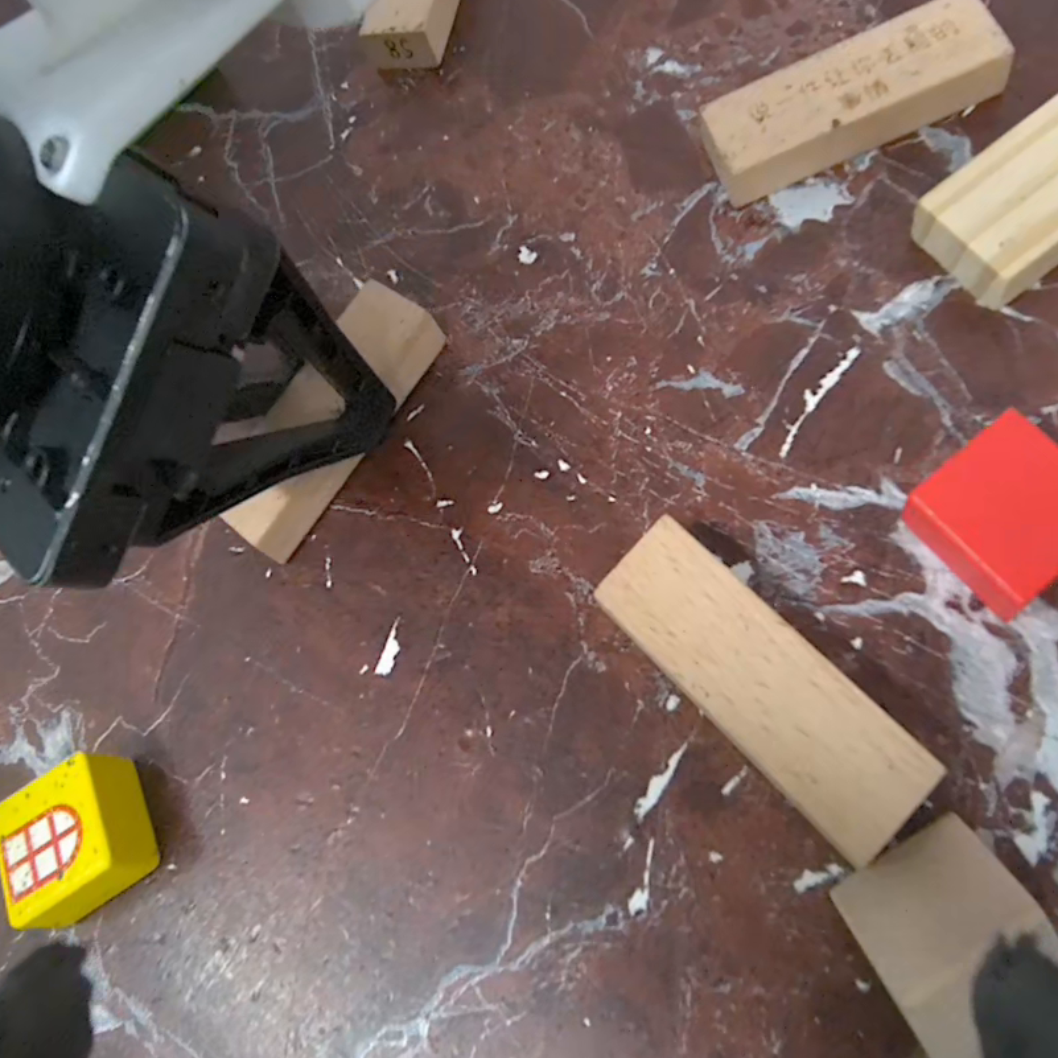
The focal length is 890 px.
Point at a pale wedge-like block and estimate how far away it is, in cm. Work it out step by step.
Position in the image: (921, 922)
Edges: (893, 999), (1040, 907)
Span in the image = sqrt((1040 - 893)^2 + (999 - 907)^2) = 173 px
Physical span ≈ 3.0 cm
Distance = focal length * physical span / span in the image = 890 * 3.0 / 173 = 15.4 cm
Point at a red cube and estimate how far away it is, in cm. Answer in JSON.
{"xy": [1013, 509], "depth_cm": 18.6}
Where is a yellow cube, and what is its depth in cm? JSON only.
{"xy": [75, 839], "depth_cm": 21.3}
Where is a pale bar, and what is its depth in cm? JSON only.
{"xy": [762, 700], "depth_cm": 18.8}
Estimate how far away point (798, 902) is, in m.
0.185
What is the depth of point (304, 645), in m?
0.237
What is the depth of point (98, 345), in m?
0.150
